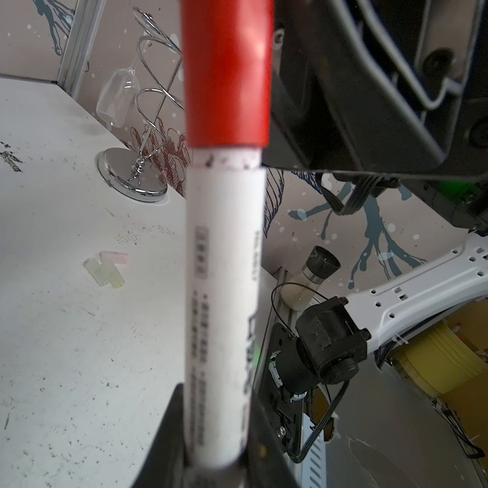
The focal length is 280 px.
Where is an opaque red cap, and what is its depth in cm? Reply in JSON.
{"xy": [225, 27], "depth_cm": 4.0}
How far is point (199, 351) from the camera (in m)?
0.054
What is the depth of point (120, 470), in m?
0.247
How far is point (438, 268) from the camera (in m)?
0.341
